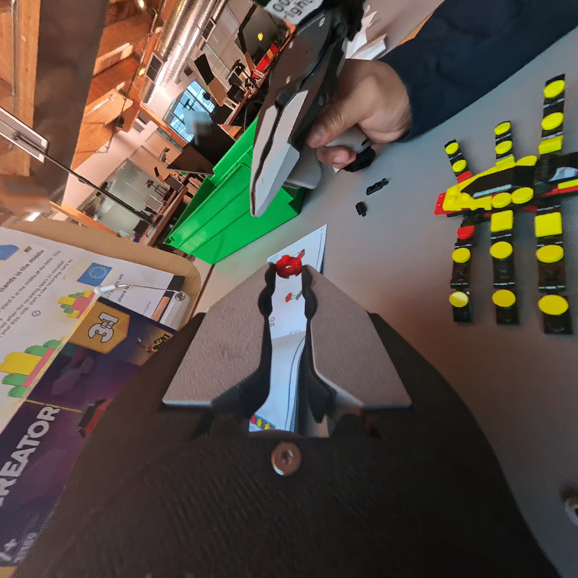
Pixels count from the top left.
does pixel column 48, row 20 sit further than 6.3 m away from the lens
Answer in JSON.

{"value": false}

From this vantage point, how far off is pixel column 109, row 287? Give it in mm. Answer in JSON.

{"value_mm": 279}

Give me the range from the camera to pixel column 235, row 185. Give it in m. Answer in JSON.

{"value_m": 0.313}

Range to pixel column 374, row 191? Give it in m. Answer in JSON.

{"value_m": 0.244}

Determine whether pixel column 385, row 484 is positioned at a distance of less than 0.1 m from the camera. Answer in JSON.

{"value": true}

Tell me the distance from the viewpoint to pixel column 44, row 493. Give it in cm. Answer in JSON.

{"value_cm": 13.5}

